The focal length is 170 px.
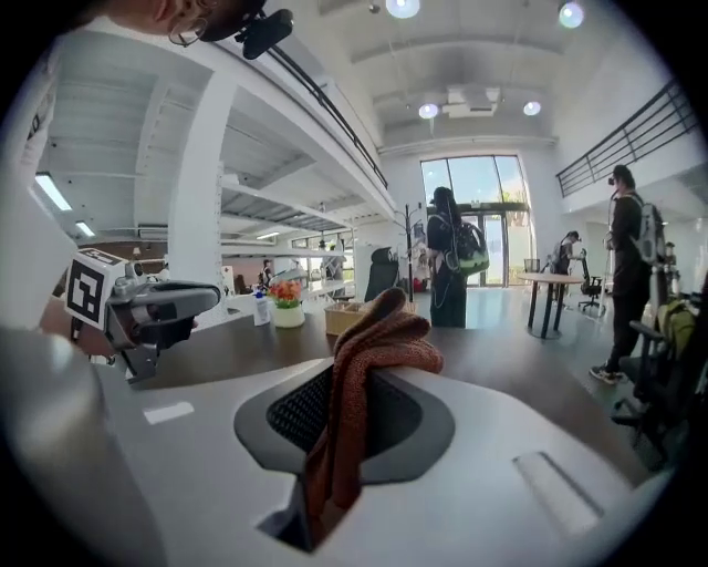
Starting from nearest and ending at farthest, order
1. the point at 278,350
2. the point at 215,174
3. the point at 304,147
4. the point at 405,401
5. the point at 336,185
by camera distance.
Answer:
1. the point at 405,401
2. the point at 278,350
3. the point at 215,174
4. the point at 304,147
5. the point at 336,185

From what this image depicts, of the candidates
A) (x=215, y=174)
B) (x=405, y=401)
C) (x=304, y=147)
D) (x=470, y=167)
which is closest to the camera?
(x=405, y=401)

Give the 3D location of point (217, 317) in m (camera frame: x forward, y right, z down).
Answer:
(0.739, -0.730, 0.211)

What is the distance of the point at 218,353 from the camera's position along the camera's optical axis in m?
0.41

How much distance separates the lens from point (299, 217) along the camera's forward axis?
70.86 inches

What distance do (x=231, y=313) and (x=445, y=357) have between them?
1104 mm

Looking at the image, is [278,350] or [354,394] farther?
[278,350]

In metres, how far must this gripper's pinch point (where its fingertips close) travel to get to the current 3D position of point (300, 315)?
0.63

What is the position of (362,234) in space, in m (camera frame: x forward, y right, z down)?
(5.118, 0.279, -1.370)

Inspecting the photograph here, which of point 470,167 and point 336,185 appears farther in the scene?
point 470,167

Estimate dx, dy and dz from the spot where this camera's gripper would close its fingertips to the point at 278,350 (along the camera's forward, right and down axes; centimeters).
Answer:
(36.4, -22.7, 17.2)

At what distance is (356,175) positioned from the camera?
2.44 meters

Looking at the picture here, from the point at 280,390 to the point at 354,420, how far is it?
5.1 centimetres

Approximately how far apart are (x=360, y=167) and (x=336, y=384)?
3.10m

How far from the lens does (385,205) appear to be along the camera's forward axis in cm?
392.3

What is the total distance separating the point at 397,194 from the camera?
4564 millimetres

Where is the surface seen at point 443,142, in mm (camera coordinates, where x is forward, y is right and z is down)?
(3546, 2491, -3770)

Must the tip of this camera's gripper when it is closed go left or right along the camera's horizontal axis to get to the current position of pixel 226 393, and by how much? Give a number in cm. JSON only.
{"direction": "left", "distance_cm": 4.6}

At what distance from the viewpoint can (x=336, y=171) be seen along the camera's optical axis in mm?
2147

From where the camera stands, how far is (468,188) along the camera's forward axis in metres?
3.85

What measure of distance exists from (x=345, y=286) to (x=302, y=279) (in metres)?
0.83

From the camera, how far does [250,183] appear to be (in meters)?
2.42

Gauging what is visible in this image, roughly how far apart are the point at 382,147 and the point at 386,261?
4653 millimetres

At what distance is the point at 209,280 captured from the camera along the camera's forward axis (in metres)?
0.71

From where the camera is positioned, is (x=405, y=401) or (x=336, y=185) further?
(x=336, y=185)

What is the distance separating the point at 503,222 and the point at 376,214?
3.71 meters

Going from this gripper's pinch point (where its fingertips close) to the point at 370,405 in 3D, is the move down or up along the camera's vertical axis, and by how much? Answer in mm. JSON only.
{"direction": "down", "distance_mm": 25}
